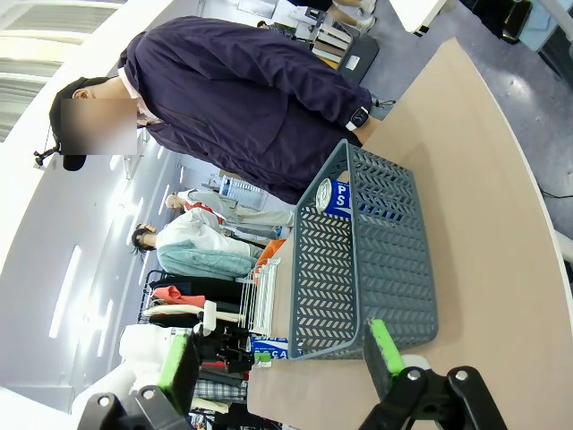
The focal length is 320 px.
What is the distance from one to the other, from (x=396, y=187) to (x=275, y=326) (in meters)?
0.75

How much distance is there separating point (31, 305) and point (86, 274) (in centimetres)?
88.8

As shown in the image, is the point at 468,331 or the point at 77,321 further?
the point at 77,321

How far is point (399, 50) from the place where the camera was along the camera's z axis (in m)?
2.21

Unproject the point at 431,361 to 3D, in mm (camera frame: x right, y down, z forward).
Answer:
(184, 179, 360)

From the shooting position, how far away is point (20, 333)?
203.6 centimetres

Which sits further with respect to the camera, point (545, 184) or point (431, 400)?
point (545, 184)

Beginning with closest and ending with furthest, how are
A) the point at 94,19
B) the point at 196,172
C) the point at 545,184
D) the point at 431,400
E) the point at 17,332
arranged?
1. the point at 431,400
2. the point at 545,184
3. the point at 17,332
4. the point at 94,19
5. the point at 196,172

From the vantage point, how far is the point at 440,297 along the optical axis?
0.38m

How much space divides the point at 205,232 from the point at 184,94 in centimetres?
134.1

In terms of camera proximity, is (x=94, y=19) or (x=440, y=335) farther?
(x=94, y=19)

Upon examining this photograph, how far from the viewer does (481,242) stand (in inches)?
13.09

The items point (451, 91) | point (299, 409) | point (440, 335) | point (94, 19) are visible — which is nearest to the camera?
point (440, 335)

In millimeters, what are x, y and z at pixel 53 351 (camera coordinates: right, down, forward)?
(-2369, 1318, 2484)

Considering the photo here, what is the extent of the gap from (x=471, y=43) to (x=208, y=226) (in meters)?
1.91

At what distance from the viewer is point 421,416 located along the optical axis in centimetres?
8.5

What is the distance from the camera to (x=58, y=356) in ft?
8.43

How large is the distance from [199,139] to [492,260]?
2.218ft

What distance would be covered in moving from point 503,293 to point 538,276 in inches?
1.88

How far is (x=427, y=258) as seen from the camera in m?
0.41

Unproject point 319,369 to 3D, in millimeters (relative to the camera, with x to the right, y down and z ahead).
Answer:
(71, 327, 664)

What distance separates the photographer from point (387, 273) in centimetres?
38.0

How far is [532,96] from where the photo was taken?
39.73 inches
